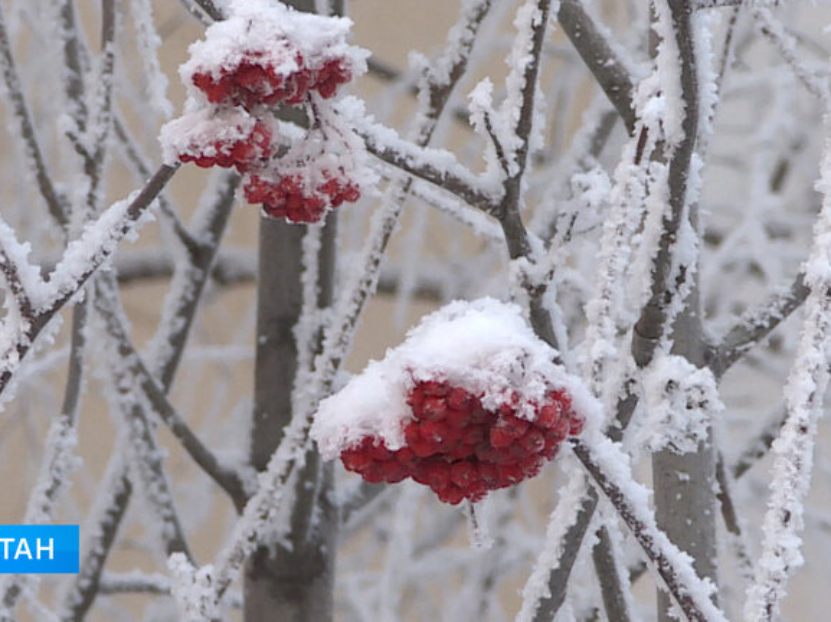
The snow cap on berries near <455, 362>, length end to end, in cm? Return JSON.
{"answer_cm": 9.9}

Work out how long the red berry cluster near <467, 442> is. Use cm. Return JSON.
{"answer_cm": 9.6}

